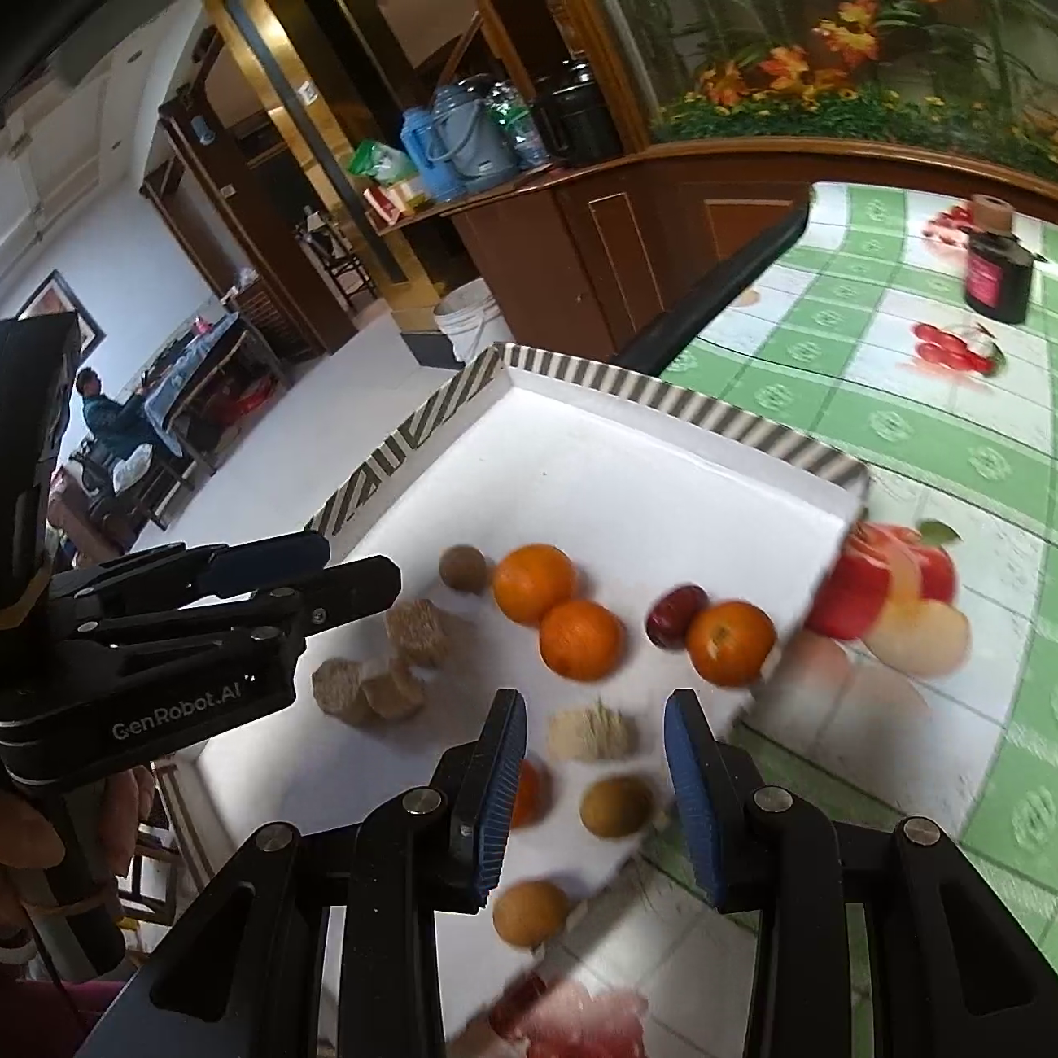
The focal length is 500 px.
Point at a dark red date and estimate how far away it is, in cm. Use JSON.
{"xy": [675, 617], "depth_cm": 18.0}
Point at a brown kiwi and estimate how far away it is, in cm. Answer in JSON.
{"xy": [463, 566], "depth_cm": 22.7}
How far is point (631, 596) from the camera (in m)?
0.210
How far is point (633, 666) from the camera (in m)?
0.193
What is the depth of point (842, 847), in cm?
6.7
